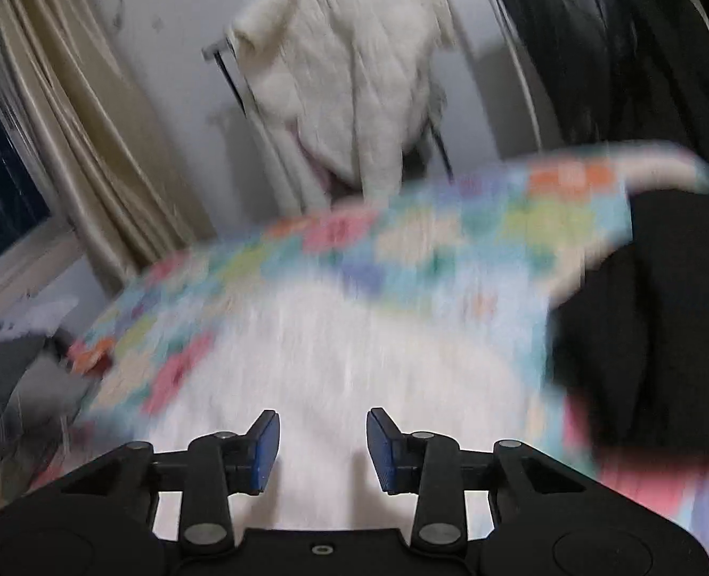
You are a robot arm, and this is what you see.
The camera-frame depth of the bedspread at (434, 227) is twenty-two inches.
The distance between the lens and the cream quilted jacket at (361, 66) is thirty-one inches.
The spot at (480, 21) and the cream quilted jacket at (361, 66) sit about twenty inches from each other.
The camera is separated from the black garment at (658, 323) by eight inches.
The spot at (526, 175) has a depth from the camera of twenty-four inches.
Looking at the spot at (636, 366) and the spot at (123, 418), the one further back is the spot at (123, 418).
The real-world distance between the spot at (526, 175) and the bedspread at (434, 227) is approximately eight inches.
